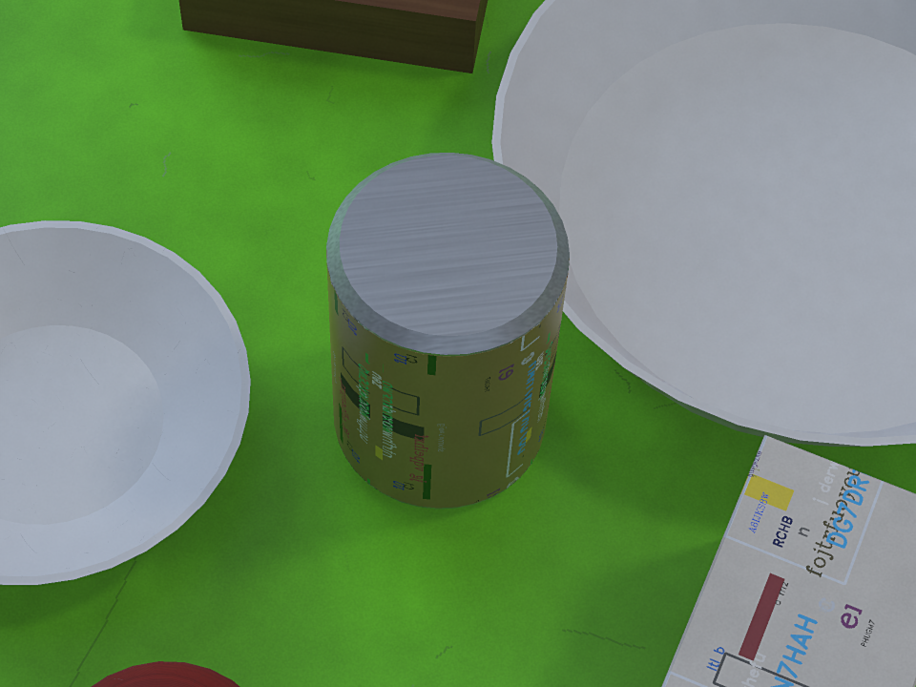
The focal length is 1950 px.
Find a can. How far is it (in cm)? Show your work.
Location: (444, 326)
Endpoints: (330, 331), (559, 331)
Size in pixels = 559 − 330 = 229 px
True size ≈ 7.1 cm
Depth = focal length × true size ÷ size in pixels = 1950 × 7.1 ÷ 229 = 60.5 cm
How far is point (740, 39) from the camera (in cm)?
77.2
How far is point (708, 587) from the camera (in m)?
0.57
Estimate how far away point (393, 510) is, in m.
0.66
